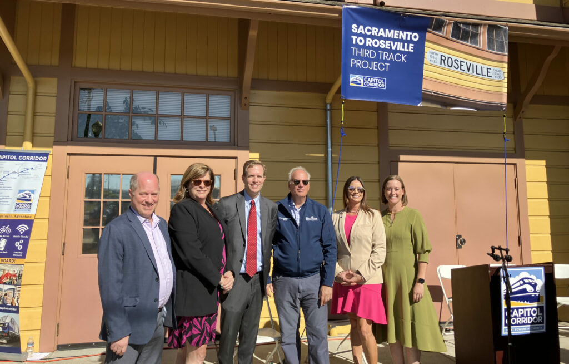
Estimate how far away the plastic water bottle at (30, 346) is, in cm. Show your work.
Endpoints: (31, 336), (29, 356)
True span ≈ 19.5 cm
Span in the image = √((31 - 29)² + (356 - 336)²) = 20 px
Focal length ≈ 420 px
Distance = focal length × true span / span in the image = 420 × 19.5 / 20 = 409.5 cm
